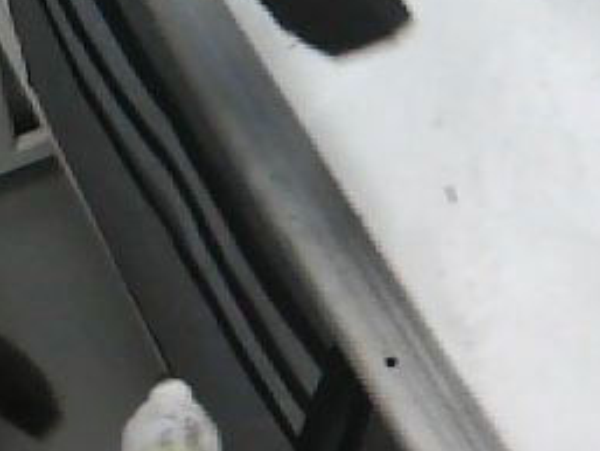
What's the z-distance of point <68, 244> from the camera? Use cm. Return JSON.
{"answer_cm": 127.2}
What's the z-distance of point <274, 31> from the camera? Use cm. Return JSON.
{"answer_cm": 29.5}
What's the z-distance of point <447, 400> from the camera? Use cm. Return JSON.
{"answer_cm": 24.9}
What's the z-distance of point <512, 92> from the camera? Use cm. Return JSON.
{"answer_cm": 25.3}
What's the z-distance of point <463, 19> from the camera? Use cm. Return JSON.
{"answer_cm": 26.2}
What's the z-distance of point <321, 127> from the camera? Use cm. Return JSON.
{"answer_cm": 28.1}
